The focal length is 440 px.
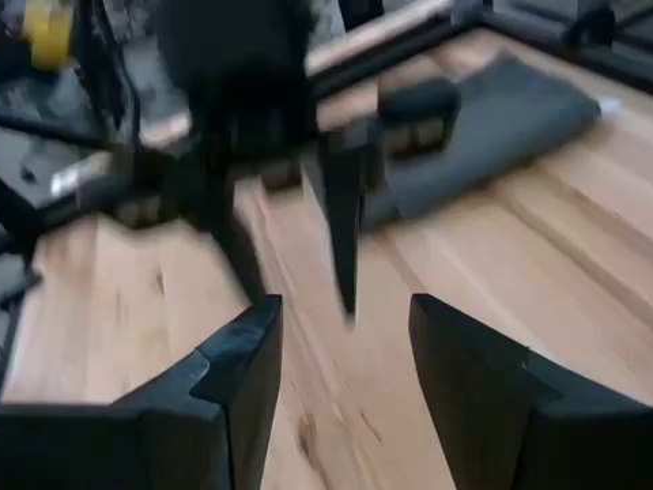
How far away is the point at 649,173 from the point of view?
1.281 ft

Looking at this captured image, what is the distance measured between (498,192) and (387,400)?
0.749 feet

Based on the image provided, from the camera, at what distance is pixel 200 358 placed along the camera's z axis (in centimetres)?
7.1

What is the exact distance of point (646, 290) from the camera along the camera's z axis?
322mm

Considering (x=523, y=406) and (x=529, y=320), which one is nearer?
(x=523, y=406)

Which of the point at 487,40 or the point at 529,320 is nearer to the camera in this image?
the point at 529,320

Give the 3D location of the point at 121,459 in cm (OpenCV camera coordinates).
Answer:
(-1.6, 1.7, 3.3)

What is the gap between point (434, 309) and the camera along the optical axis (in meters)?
0.099

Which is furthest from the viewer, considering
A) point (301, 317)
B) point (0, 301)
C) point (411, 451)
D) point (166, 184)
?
point (0, 301)

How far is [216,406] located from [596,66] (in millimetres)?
590

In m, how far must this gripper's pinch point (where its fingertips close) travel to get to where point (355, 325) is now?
0.269

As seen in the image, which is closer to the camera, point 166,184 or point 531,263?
point 166,184

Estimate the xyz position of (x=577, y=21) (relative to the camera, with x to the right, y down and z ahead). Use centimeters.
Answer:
(30.1, -26.9, 53.8)

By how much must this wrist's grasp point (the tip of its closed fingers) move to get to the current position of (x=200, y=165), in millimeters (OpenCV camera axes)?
(-65, -56, 97)

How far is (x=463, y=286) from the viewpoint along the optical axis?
0.369 m

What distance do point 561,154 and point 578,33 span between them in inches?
8.21

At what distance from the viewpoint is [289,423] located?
331 mm

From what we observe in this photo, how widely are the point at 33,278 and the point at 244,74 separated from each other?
0.538m

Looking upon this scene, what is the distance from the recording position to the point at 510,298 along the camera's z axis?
348mm

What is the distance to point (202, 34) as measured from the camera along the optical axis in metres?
0.167

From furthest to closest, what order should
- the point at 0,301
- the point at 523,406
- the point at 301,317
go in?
the point at 0,301 > the point at 301,317 > the point at 523,406

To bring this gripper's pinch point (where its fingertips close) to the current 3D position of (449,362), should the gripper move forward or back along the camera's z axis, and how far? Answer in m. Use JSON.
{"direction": "back", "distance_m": 0.022}

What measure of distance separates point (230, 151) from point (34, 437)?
0.191m

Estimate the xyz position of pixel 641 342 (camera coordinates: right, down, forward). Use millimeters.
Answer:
(208, 65, 300)

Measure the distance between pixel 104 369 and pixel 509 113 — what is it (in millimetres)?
475

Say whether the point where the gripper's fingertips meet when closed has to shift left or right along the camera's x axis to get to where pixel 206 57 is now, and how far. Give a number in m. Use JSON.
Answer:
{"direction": "left", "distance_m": 0.054}

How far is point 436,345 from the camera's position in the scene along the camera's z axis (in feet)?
0.303
